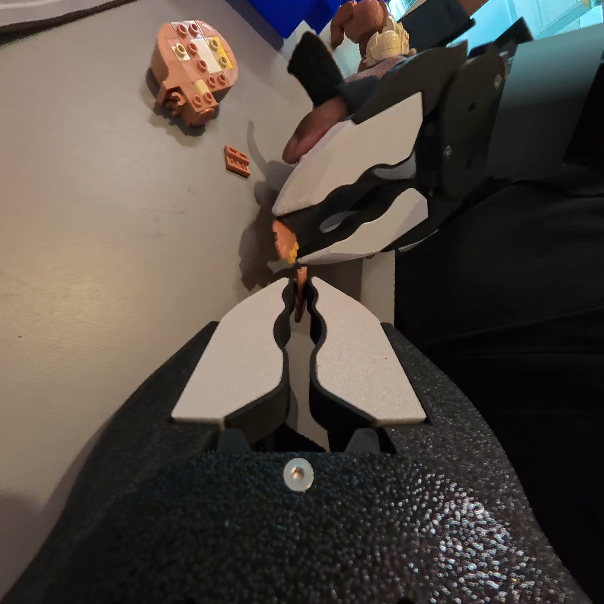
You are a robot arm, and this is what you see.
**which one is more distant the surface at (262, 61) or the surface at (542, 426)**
surface at (262, 61)

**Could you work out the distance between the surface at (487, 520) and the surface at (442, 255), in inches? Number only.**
11

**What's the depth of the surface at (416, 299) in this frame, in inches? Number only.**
11

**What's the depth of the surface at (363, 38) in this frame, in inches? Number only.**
13

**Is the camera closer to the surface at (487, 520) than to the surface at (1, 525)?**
yes

